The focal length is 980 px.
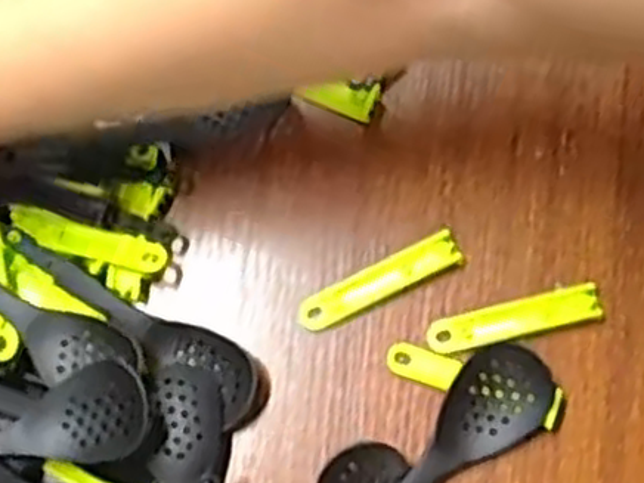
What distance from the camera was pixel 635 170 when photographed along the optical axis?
448 millimetres

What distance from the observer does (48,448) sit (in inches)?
16.32

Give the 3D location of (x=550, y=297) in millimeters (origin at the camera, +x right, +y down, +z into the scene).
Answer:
(100, 25, 425)

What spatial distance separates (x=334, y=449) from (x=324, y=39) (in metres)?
0.180

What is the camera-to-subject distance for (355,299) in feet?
1.436

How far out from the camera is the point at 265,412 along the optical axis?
43.5cm

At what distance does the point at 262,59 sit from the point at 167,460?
0.563ft

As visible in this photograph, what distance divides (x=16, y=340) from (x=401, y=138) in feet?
0.639

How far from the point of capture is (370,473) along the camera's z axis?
0.415 meters

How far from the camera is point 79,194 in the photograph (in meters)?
0.450

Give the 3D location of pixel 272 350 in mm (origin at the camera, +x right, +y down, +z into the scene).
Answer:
(-22, 49, 443)

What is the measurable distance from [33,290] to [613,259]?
259 millimetres

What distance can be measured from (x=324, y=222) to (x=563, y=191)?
111mm

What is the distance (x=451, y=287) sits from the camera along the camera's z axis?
1.434 ft

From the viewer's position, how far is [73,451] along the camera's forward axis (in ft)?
1.351

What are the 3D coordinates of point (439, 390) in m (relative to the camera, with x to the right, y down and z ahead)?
(0.051, 0.065, 0.426)

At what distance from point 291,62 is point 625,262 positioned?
0.183 metres

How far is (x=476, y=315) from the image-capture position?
1.407 feet
